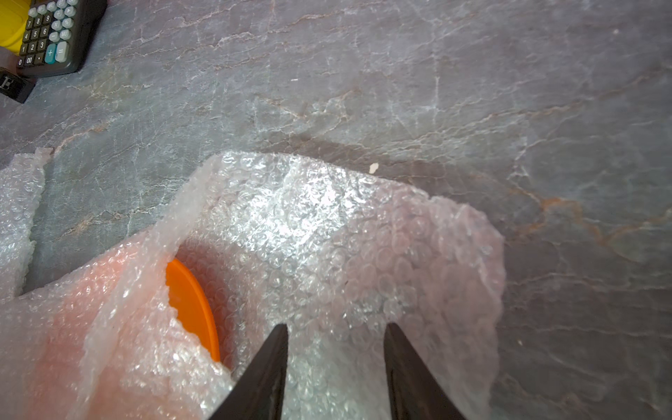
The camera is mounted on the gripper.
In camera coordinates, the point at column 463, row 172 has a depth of one hundred thirty-seven millimetres.
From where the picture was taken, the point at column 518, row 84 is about one hundred forty millimetres away.
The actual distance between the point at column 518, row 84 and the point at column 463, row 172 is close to sixty millimetres.
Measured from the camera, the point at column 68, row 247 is two hundred seventeen millimetres away.
